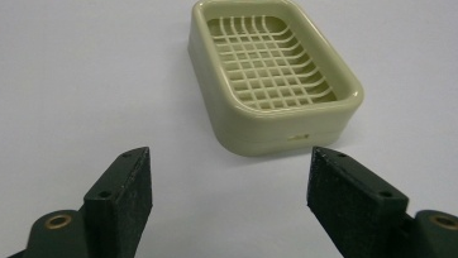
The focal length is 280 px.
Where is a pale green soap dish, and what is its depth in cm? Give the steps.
Location: (282, 90)
Opposite edges: (199, 82), (340, 60)
Size in pixels = sqrt((340 - 199)^2 + (82 - 60)^2) = 143 px
Real size: about 9.1 cm
Depth = focal length * real size / size in pixels = 280 * 9.1 / 143 = 17.8 cm
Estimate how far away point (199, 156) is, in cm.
16.2
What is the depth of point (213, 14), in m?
0.205
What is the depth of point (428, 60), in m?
0.237
